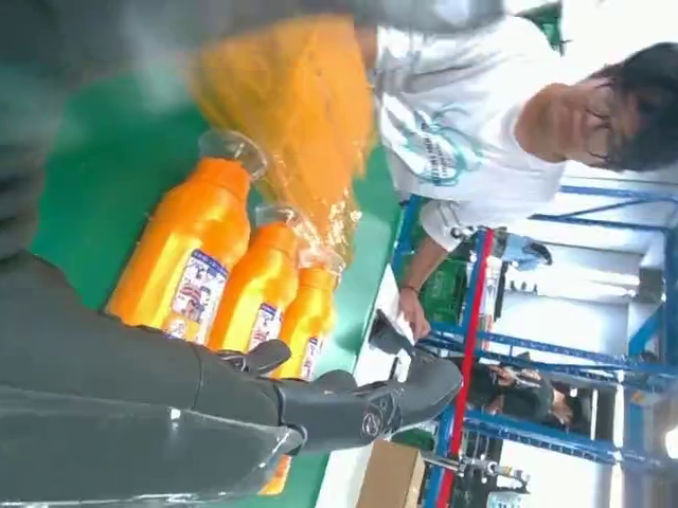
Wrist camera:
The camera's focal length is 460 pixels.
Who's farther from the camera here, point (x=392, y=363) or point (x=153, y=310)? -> Point (x=392, y=363)
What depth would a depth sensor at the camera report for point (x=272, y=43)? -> 48.1 centimetres
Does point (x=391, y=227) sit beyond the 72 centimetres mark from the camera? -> Yep
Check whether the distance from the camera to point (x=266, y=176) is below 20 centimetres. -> Nope
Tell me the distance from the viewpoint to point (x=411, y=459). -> 113.5 centimetres
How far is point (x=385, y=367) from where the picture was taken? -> 121.0 centimetres
